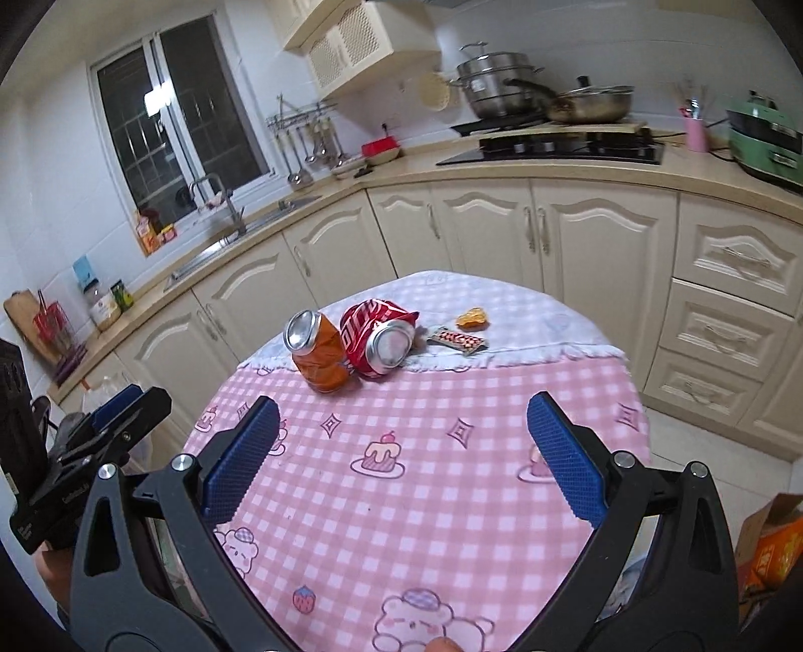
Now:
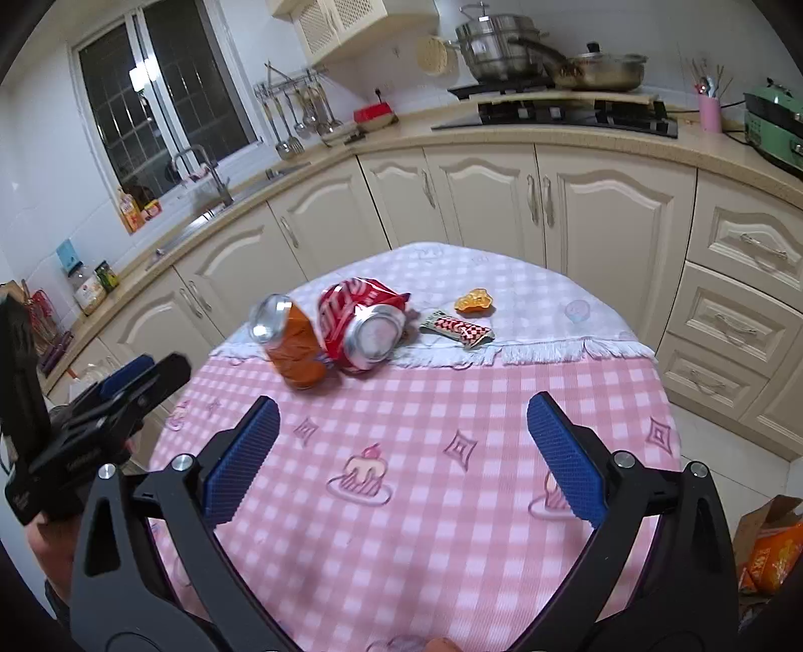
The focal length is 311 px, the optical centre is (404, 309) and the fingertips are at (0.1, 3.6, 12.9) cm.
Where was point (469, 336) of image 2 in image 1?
[467, 345]
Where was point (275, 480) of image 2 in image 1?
[303, 466]
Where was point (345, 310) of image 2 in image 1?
[364, 326]
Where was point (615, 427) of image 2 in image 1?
[588, 411]
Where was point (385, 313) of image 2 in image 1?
[398, 326]
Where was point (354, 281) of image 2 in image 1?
[372, 302]
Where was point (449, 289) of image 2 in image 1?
[451, 309]
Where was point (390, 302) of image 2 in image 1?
[402, 318]
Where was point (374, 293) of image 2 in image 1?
[389, 311]
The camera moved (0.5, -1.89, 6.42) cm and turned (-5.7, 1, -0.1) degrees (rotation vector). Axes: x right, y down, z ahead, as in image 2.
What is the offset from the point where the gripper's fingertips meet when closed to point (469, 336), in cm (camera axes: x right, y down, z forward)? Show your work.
In image 1: (467, 345)
Lens distortion: small
Corrected for the turn = (467, 345) rotated by (5.7, -1, 0.1) degrees = (461, 314)
Parallax in y = 314 − 336 = -22 px
Pixels from centre = 314 − 309 = 5 px
Depth = (focal length × move down − pixels from centre × move ahead) ÷ parallax = (311 × (-1.89) − 5 × 6.42) ÷ (-22) = (-587.79 − 32.1) ÷ (-22) = -619.89 ÷ (-22) = 28.2 cm
Right of the camera ≈ 6.1 cm
Down from the camera ≈ 2.5 cm
Offset = (right, down, depth) − fingertips = (6.1, 2.5, 28.2) − (0.1, 3.6, 12.9) = (6.0, -1.1, 15.3) cm
Between the fingers? no
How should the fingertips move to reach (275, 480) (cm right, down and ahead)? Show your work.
In image 1: (303, 466)
Lens distortion: too large to triangulate
Depth ≈ 22.7 cm
Right of the camera ≈ -11.4 cm
Down from the camera ≈ 15.2 cm
Offset = (right, down, depth) − fingertips = (-11.4, 15.2, 22.7) − (0.1, 3.6, 12.9) = (-11.5, 11.6, 9.8) cm
Between the fingers? no
